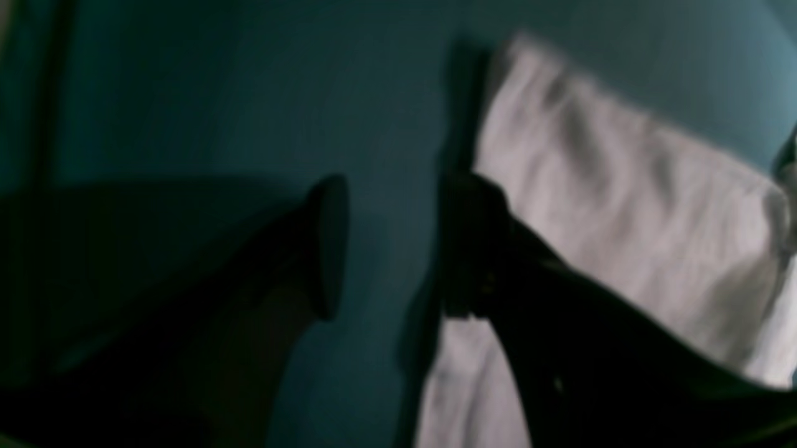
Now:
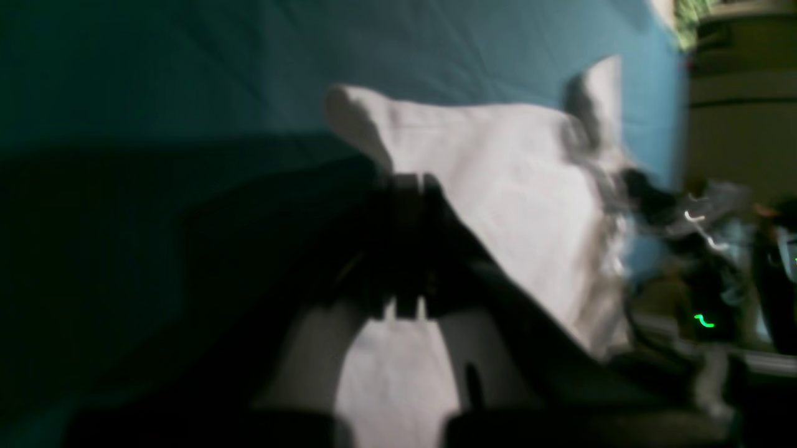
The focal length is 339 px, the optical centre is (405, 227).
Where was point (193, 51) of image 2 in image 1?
[451, 58]
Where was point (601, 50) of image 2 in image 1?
out of view
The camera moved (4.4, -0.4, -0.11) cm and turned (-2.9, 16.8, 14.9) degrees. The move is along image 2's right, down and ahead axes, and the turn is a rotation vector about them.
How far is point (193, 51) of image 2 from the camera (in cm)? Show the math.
Match in image 1: (451, 58)
Lens distortion: small
Without the rotation = (451, 58) rotated by (2.9, -16.8, -14.9) degrees = (302, 39)
Shift in x = 302 - 193 = 109 px
Pixels from centre = 302 - 405 = -103 px
Depth = (focal length * move right - pixels from centre * move ahead) / shift = (339 * 4.4 - (-103) * (-0.11)) / 109 = (1491.6 - 11.33) / 109 = 1480.27 / 109 = 13.6 cm
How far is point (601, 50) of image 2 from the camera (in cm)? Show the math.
Match in image 1: out of view, so can't triangulate
Depth by eye: about 46.8 cm
